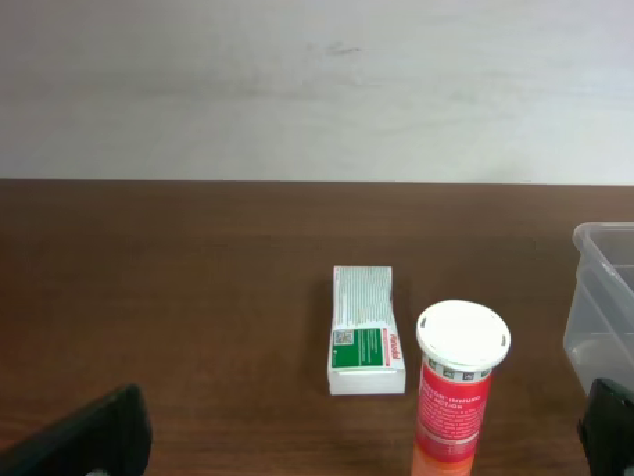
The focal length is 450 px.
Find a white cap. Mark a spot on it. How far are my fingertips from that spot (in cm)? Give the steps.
Where the fingertips would meet: at (365, 406), depth ≈ 9.5 cm
White cap: at (462, 333), depth ≈ 16.2 cm
Forward = object depth - fingertip depth = 16.2 - 9.5 = 6.7 cm
Right of the fingertips ≈ 3.4 cm
Down from the fingertips ≈ -0.2 cm
Total distance = sqrt(forward^2 + right^2 + down^2) = sqrt(6.7^2 + 3.4^2 + (-0.2)^2) = 7.5 cm
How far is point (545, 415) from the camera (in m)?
0.296
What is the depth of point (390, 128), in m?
0.588
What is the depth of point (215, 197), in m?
0.578
